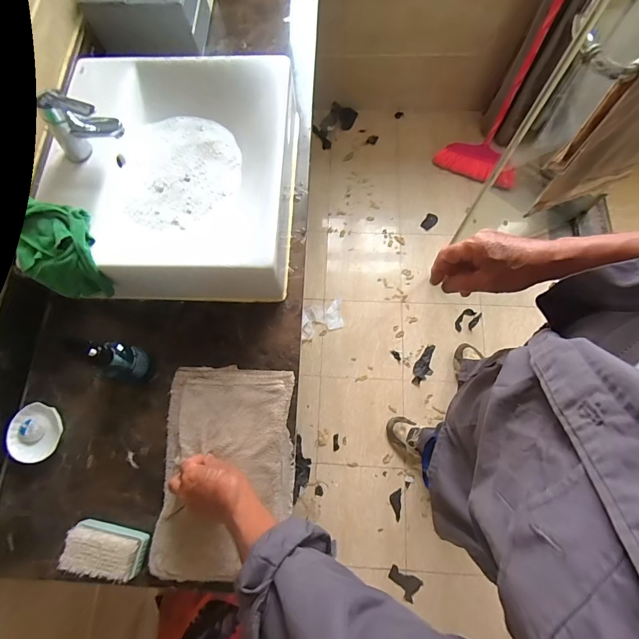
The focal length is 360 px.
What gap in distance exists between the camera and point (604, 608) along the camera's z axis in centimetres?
14.1

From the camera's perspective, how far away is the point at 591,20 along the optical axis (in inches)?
23.09

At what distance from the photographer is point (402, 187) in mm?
1556

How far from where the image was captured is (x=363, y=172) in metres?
1.563

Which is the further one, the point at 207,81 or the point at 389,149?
the point at 389,149

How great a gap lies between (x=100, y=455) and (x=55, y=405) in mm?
132

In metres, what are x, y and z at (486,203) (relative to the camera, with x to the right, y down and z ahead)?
(0.668, -0.465, 1.457)

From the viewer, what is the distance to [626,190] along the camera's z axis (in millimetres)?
1582

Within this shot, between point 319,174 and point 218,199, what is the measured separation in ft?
3.059

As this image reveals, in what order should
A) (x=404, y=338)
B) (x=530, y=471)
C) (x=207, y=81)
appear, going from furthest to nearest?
(x=404, y=338) > (x=207, y=81) > (x=530, y=471)

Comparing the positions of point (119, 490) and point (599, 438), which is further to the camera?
point (119, 490)

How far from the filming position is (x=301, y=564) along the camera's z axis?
34.5cm

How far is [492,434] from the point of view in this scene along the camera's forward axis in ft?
1.023

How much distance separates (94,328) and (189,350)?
22.1 cm

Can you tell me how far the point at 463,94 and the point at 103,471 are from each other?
1857 mm

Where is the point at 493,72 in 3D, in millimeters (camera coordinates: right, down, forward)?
(719, -1019, 1503)

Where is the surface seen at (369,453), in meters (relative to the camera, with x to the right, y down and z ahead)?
(0.180, 0.483, 1.316)

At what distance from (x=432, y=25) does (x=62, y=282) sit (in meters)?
1.491

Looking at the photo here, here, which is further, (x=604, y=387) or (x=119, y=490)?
(x=119, y=490)

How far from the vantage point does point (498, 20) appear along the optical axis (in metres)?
1.338

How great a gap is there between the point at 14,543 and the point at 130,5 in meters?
1.107

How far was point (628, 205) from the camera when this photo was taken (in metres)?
1.604

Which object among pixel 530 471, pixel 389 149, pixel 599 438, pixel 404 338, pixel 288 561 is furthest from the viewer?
pixel 389 149
